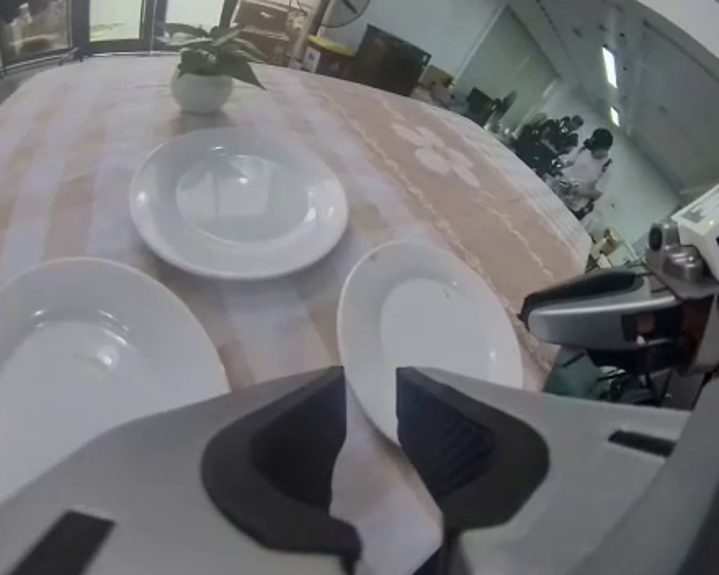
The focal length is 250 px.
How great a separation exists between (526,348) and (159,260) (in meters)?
0.287

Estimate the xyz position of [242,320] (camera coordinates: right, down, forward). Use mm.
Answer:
(-60, 18, 121)

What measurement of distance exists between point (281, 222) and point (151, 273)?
8.7 centimetres

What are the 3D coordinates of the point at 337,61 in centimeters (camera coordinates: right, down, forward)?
(-22.7, -211.4, 170.9)

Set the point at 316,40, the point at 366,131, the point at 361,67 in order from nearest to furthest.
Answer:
the point at 366,131 → the point at 316,40 → the point at 361,67

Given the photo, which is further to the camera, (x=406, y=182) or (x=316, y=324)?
(x=406, y=182)

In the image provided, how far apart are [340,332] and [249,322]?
48 mm

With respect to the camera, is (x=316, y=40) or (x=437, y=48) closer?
(x=316, y=40)

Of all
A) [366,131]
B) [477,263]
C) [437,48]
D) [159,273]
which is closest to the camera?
[159,273]

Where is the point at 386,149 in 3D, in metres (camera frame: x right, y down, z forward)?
(0.035, -0.180, 0.286)

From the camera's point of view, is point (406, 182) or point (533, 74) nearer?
point (406, 182)

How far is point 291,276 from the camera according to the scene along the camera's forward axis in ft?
0.477

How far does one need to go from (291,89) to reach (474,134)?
53.9 cm

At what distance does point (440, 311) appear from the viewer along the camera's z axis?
175mm

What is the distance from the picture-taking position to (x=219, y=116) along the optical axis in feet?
0.625

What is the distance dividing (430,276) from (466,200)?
0.604 feet

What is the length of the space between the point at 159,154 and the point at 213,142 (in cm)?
4.7

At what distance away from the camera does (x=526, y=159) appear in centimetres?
283.8

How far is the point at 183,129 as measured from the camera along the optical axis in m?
0.163

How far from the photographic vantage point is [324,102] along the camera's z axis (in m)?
0.296

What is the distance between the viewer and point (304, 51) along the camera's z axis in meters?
1.665

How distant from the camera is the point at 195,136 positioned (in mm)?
154

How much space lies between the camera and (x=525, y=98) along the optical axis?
3789 millimetres
